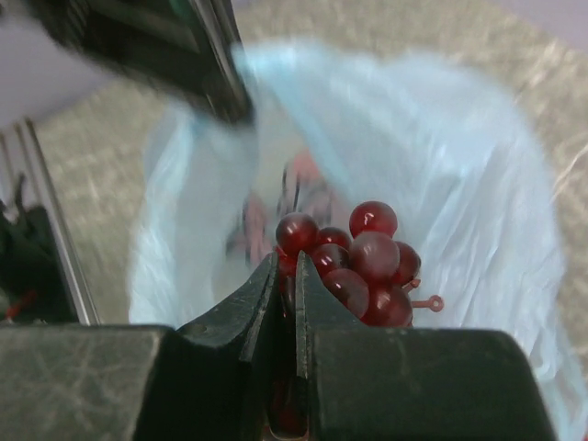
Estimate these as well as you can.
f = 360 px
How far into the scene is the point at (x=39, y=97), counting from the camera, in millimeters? Approx. 588 mm
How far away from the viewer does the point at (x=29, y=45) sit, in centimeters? Approx. 52.7 cm
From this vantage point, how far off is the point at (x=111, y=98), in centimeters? Approx. 59.5 cm
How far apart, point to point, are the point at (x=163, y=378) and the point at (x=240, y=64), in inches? Approx. 5.1 in
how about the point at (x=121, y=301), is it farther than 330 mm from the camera Yep
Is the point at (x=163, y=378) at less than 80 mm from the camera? Yep
